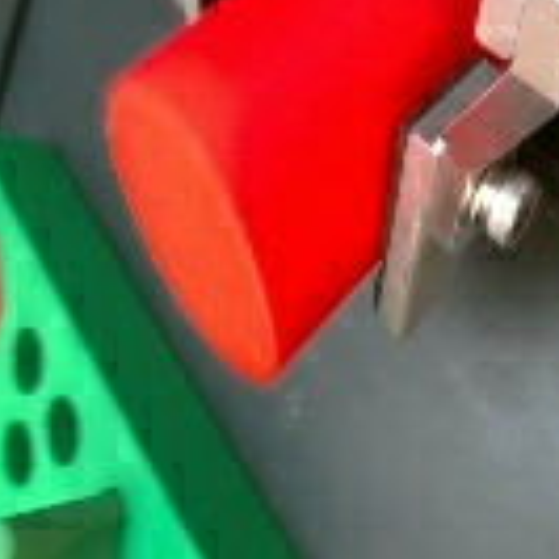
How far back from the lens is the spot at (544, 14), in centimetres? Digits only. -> 9.5
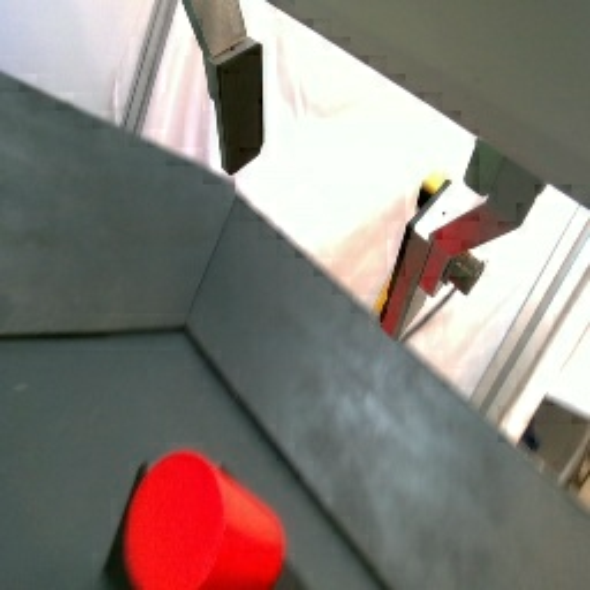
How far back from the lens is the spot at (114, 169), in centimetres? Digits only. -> 46.2
